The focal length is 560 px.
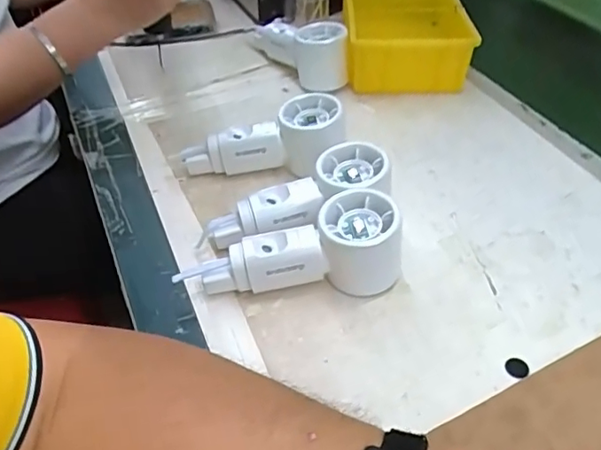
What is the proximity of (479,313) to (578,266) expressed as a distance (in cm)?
9.7

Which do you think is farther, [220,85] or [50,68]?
[220,85]

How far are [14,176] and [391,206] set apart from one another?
0.52m

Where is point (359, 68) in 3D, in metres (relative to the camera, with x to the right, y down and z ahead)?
(0.062, -0.166, 0.591)

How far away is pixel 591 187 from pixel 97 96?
20.29 inches

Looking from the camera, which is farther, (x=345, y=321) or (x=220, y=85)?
(x=220, y=85)

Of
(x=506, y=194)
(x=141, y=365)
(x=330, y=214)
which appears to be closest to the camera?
(x=141, y=365)

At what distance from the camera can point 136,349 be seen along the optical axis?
0.29 metres

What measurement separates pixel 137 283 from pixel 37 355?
0.16 metres

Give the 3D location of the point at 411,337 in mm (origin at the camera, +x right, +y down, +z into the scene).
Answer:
(77, 78, 387)

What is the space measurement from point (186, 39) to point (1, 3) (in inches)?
8.82

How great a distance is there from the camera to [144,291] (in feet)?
1.41

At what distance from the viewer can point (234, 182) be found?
1.695ft

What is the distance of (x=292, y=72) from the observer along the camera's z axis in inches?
25.64

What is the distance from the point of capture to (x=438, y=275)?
0.43m

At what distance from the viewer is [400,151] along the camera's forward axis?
21.96 inches

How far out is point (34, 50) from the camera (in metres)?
0.57

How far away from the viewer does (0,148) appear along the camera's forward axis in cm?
67.5

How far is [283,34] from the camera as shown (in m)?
0.66

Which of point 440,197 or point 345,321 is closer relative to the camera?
point 345,321

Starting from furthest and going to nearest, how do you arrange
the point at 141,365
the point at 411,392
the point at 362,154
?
the point at 362,154 → the point at 411,392 → the point at 141,365

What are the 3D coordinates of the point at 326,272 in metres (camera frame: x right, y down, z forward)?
(0.019, 0.035, 0.408)

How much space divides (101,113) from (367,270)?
37.5 cm
